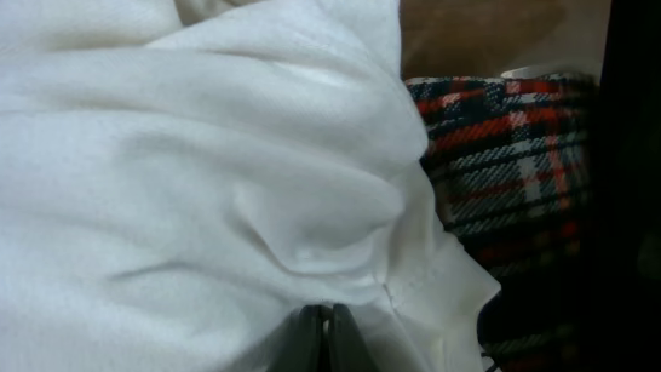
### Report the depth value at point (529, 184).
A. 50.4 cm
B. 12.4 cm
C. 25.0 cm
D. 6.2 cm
B

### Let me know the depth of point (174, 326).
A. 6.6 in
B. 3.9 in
B

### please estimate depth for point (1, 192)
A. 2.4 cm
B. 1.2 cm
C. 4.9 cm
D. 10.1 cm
D

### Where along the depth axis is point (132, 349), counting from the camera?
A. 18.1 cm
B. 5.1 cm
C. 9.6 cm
C

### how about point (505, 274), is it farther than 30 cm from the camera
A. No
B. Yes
A

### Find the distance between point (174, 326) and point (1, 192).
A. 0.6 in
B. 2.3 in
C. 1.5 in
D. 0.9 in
B

